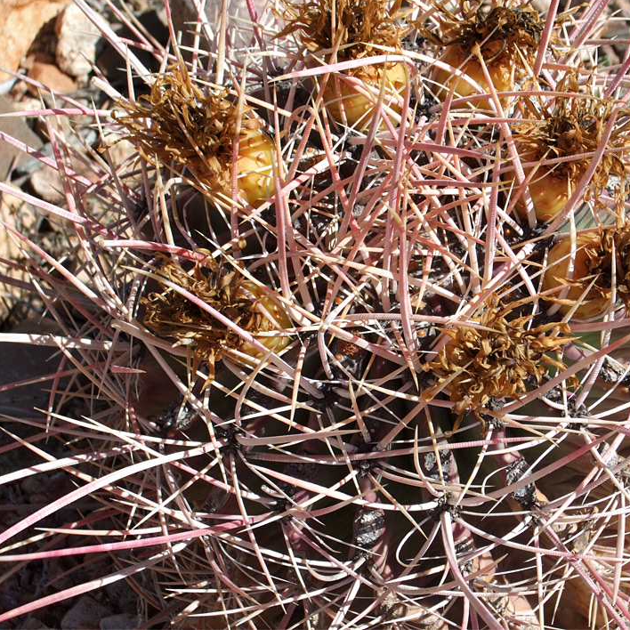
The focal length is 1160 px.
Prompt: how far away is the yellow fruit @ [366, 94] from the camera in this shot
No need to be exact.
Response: 369 millimeters

